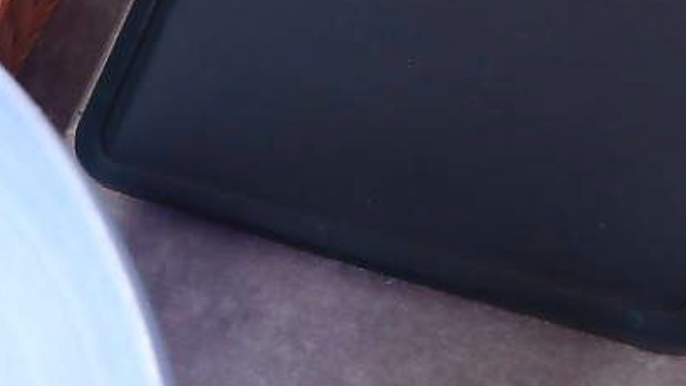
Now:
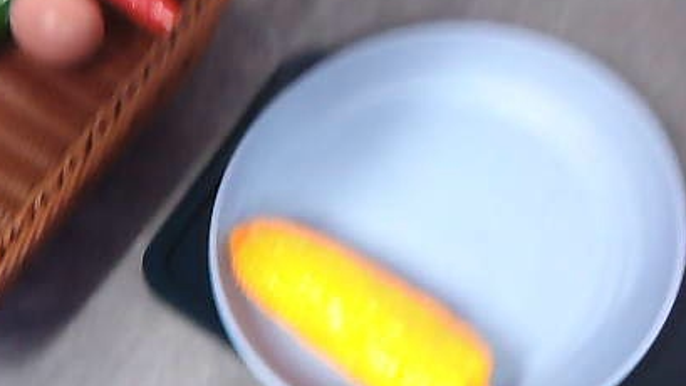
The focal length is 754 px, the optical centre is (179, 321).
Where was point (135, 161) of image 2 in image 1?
[52, 50]
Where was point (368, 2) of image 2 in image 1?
out of view
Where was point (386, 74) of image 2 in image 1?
out of view
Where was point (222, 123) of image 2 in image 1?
out of view
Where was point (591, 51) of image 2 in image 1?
out of view
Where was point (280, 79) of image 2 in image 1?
out of view
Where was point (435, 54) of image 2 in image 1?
out of view
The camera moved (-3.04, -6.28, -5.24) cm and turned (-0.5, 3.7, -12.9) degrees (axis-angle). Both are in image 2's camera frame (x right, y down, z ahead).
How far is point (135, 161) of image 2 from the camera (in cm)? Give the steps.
In image 1: (52, 50)
Lens distortion: small
Corrected for the turn = (52, 50) rotated by (0.5, -3.7, 12.9) degrees = (67, 12)
Shift in y = 12 - 161 = -149 px
Pixels from centre = 12 - 321 = -309 px
Depth = (focal length * move down - pixels from centre * move ahead) / shift = (754 * (-6.28) - (-309) * (-5.24)) / (-149) = (-4735.12 - 1619.16) / (-149) = -6354.28 / (-149) = 42.6 cm
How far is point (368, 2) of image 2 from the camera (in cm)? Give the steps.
In image 1: out of view, so can't triangulate
Estimated depth: about 42.6 cm
